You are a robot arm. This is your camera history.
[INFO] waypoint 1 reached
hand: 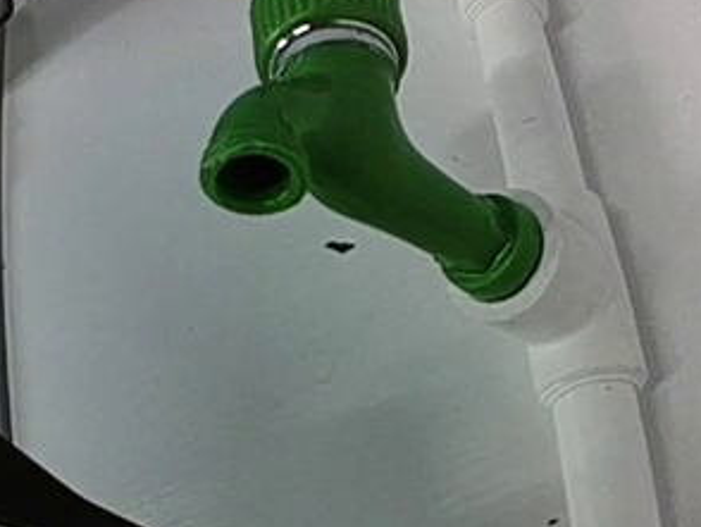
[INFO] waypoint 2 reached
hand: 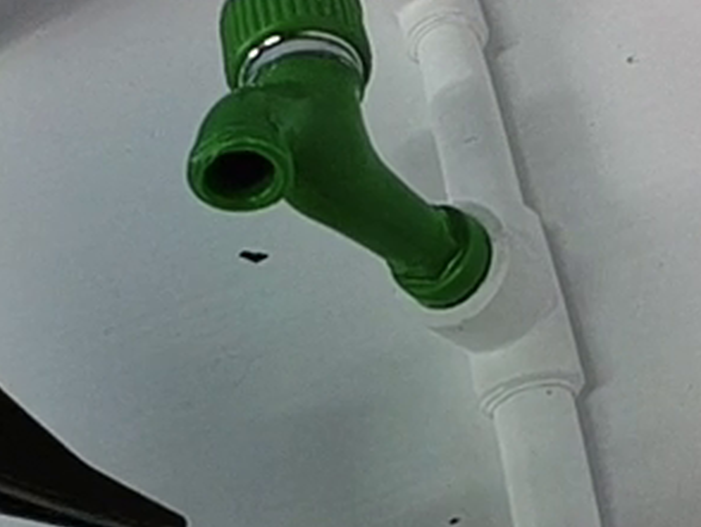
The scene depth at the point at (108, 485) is 0.154 meters.
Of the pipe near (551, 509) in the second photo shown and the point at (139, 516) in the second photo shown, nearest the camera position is the point at (139, 516) in the second photo shown.
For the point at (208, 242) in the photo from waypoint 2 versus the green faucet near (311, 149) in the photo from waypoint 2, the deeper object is the point at (208, 242) in the photo from waypoint 2.
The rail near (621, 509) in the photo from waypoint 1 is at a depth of 0.216 meters.
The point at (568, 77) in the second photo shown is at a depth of 0.320 meters.
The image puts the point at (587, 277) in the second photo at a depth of 0.277 meters.
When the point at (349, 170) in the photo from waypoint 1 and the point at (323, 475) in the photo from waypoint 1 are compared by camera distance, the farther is the point at (323, 475) in the photo from waypoint 1.
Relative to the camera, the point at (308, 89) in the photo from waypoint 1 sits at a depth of 0.169 meters.
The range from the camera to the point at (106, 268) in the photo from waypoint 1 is 0.345 meters.
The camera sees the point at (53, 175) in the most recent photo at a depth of 0.364 meters.
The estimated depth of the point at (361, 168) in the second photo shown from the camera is 0.181 meters.
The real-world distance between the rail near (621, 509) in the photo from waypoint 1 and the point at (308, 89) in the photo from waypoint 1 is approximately 0.143 meters.
